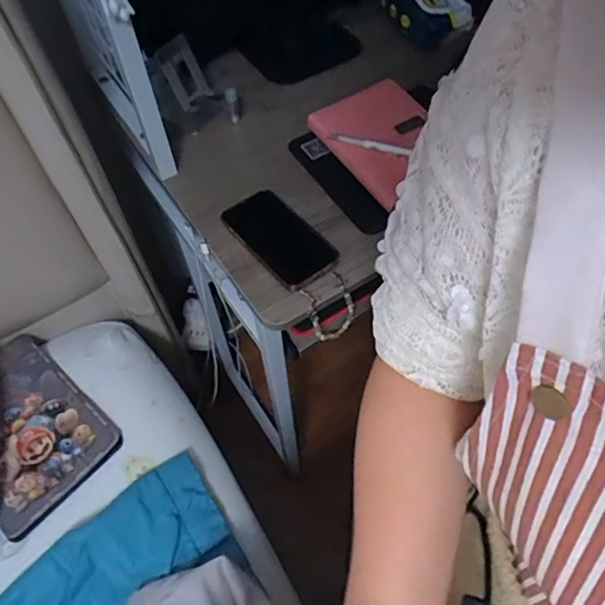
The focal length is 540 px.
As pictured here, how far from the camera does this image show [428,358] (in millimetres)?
331

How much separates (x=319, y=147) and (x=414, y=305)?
50.9 centimetres

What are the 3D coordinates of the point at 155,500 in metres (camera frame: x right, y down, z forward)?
(-0.197, 0.266, 0.725)

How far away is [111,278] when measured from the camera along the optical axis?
2.939ft

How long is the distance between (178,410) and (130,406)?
0.072 m

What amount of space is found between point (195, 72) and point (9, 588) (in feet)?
2.384

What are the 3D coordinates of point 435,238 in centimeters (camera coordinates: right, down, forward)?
(6.7, -3.2, 27.2)

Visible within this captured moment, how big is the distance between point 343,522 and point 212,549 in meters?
0.551

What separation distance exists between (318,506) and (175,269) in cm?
70.3

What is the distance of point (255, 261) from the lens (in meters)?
0.676

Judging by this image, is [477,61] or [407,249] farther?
[407,249]

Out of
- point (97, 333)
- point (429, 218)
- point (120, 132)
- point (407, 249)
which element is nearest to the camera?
point (429, 218)

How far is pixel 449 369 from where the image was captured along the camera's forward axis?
329 mm

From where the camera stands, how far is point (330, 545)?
1.153m

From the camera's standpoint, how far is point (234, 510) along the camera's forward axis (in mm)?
763

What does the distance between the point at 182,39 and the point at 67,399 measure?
1.810ft

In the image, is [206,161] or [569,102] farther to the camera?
[206,161]

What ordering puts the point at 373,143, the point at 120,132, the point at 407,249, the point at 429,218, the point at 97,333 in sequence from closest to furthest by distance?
the point at 429,218, the point at 407,249, the point at 373,143, the point at 97,333, the point at 120,132

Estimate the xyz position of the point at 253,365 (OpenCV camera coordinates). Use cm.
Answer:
(-11.8, 15.3, 130.7)

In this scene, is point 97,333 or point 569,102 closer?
point 569,102

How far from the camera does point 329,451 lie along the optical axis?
4.264 ft

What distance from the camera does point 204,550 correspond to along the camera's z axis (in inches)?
28.11

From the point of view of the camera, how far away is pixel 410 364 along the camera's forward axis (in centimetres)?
34.4
